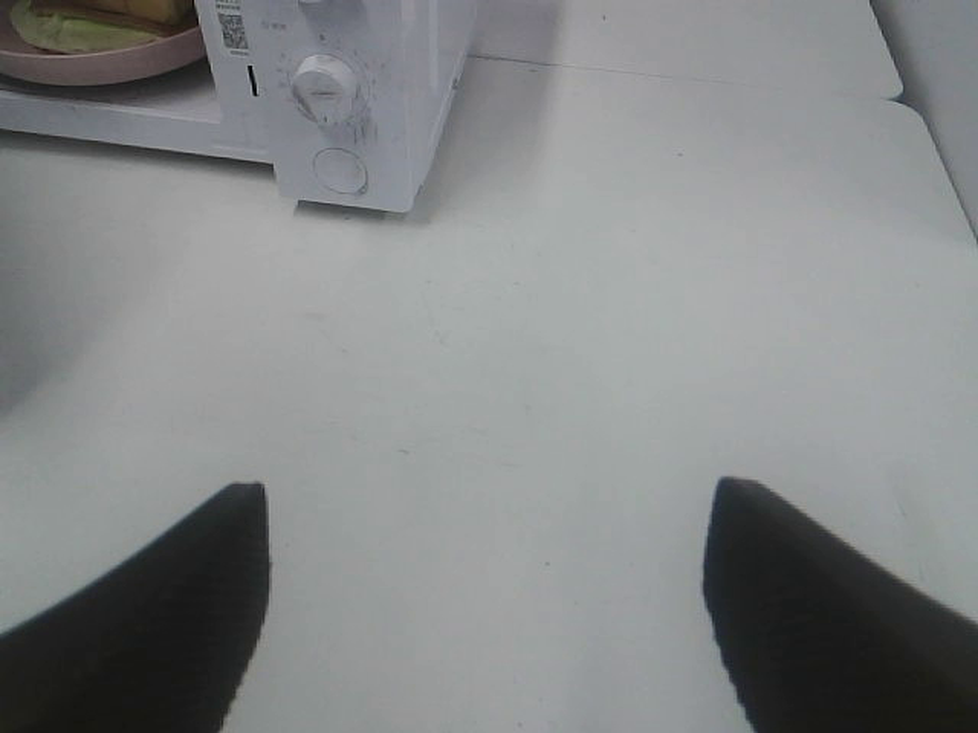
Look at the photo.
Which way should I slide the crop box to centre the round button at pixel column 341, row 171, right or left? left
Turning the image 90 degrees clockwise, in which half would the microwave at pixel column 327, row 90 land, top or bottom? top
